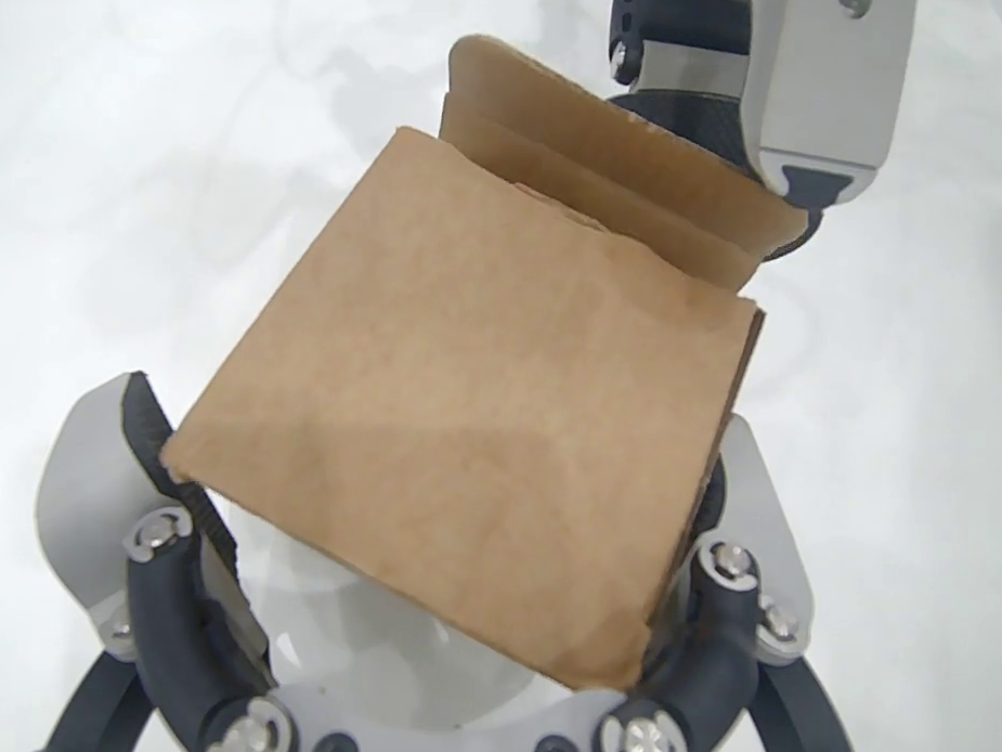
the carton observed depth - 8.6 centimeters
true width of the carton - 8.3 centimeters
